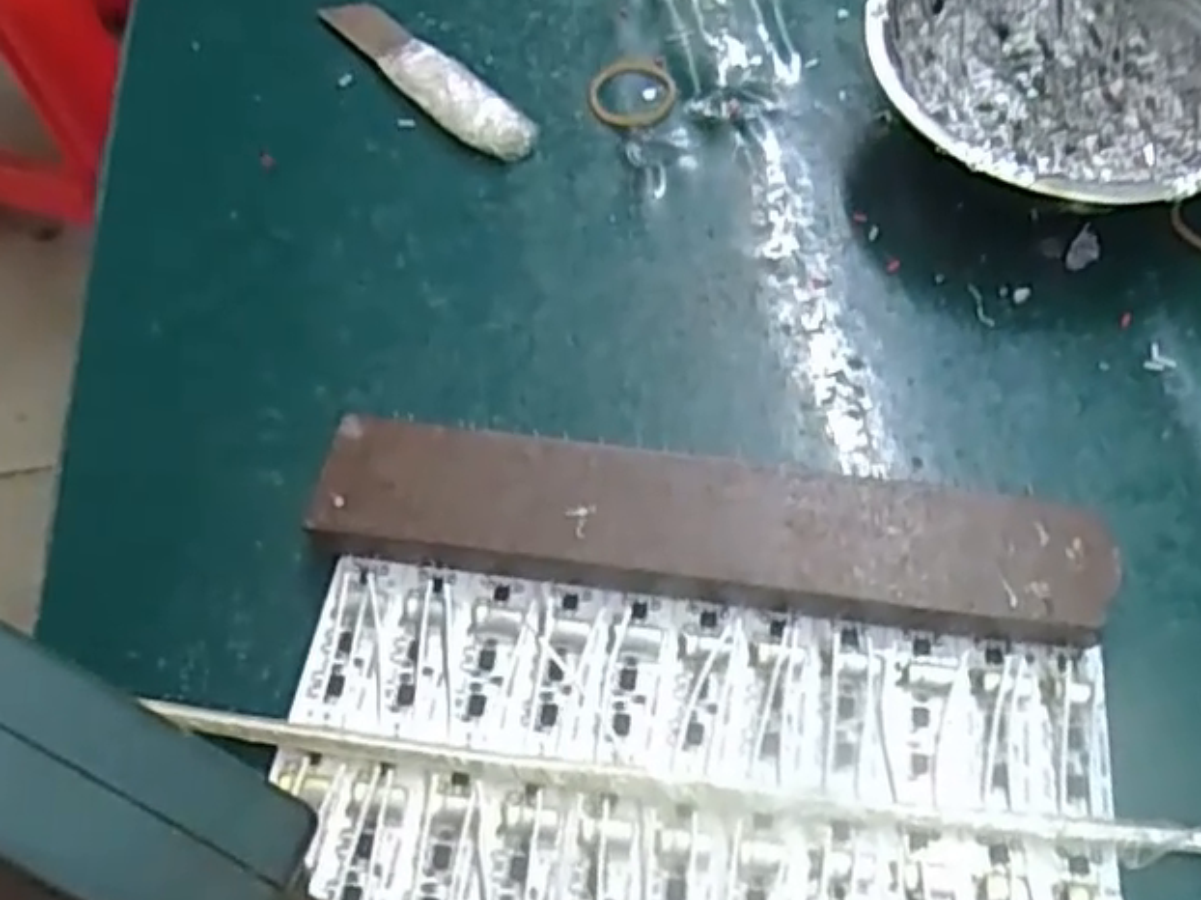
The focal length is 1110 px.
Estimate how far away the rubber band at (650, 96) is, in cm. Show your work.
Edge pixels: (587, 95), (677, 95)
Actual span: about 3.1 cm
Apparent span = 677 - 587 = 90 px
Distance from the camera = focal length * actual span / apparent span = 1110 * 3.1 / 90 = 38.2 cm
